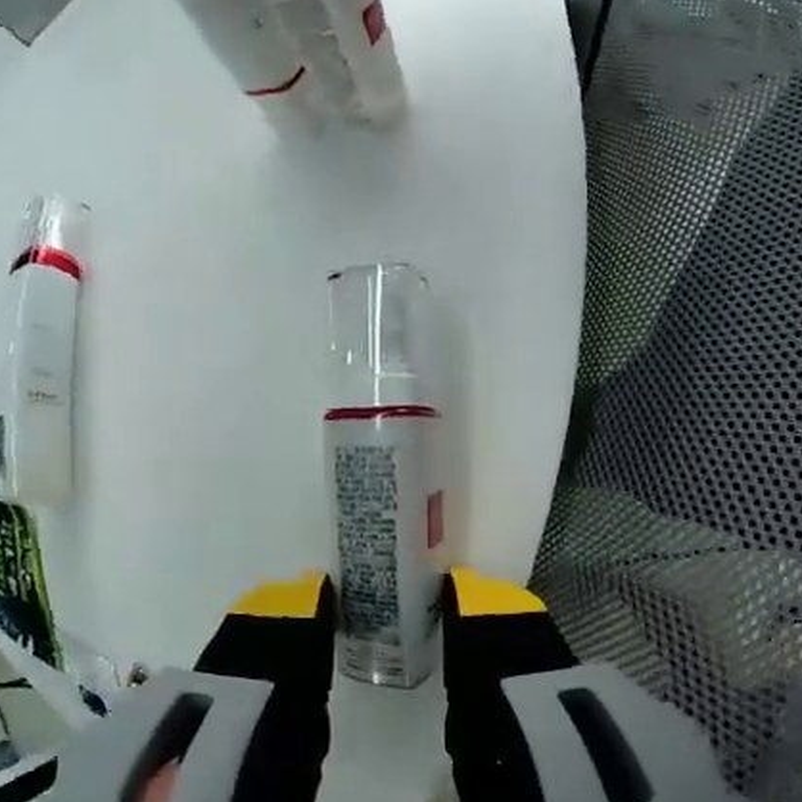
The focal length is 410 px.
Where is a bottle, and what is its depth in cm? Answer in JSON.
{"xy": [380, 423], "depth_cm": 9.9}
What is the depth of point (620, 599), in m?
0.11
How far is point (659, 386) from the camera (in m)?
0.11
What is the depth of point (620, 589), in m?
0.11
